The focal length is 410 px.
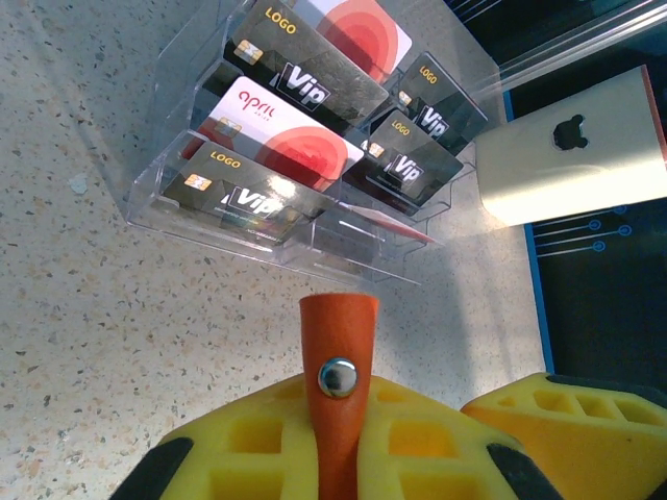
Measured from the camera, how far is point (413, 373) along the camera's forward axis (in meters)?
0.357

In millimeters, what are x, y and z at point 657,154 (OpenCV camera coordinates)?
(344, -101, 426)

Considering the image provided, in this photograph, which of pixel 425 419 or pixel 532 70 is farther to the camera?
pixel 532 70

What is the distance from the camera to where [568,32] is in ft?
2.349

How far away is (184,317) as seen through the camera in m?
0.213

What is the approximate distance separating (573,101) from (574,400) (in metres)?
0.490

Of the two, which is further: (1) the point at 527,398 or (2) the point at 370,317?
(1) the point at 527,398

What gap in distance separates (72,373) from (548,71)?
87.2 cm

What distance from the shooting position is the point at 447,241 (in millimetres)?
457

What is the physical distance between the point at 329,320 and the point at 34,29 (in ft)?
0.702

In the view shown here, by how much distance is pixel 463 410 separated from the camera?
12.1 cm

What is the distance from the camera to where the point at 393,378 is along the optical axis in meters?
0.334

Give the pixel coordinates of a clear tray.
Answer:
[167, 167]

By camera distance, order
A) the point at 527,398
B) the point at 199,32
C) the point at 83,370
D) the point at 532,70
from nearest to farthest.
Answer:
the point at 527,398 < the point at 83,370 < the point at 199,32 < the point at 532,70

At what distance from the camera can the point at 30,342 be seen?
0.534ft

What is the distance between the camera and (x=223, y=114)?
188mm

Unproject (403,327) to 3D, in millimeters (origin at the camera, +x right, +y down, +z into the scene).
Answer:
(62, 69, 360)

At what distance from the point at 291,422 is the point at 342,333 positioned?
0.018m

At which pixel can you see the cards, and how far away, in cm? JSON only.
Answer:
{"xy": [272, 156], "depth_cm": 21.8}
